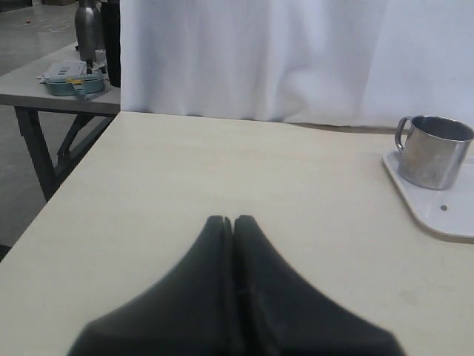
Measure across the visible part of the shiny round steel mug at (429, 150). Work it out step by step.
Physical size ≈ 10.7 cm
Endpoints: (418, 184), (440, 117)
Size in the image = √((440 - 418)² + (184 - 117)²) = 71 px
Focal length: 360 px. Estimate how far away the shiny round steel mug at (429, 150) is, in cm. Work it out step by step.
Depth = focal length × physical size / size in the image = 360 × 10.7 / 71 = 54.3 cm
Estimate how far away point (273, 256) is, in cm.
9.0
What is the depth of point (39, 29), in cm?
431.3
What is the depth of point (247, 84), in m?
0.67
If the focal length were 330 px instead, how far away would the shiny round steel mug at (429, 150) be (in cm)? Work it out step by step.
Depth = focal length × physical size / size in the image = 330 × 10.7 / 71 = 49.7 cm
